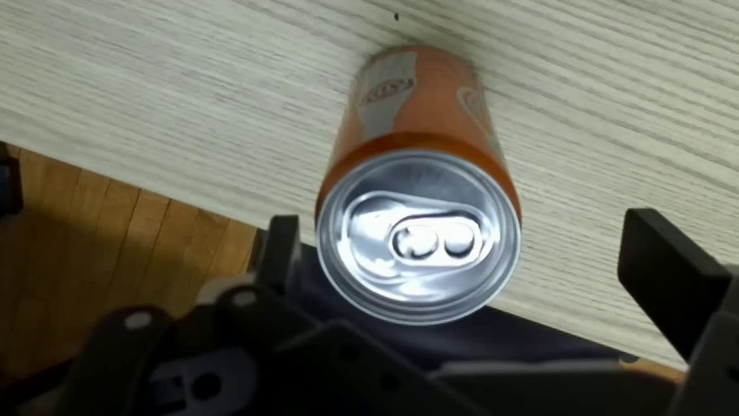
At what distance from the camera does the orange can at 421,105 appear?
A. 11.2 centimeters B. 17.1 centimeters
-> B. 17.1 centimeters
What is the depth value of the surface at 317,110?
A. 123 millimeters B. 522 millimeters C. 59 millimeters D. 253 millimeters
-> D. 253 millimeters
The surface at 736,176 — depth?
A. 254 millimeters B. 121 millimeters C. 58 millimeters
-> A. 254 millimeters
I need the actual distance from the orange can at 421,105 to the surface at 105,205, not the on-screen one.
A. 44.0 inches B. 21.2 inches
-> A. 44.0 inches
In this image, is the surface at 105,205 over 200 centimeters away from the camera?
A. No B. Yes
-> A. No
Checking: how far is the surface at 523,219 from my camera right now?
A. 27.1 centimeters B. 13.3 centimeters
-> A. 27.1 centimeters
